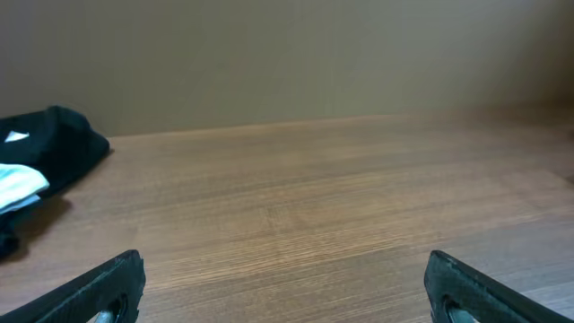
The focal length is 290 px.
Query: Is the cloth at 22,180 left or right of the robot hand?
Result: left
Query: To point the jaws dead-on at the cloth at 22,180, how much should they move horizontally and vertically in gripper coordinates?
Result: left by 32.3 centimeters, then down by 10.2 centimeters
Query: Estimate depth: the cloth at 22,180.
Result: about 35.1 centimeters
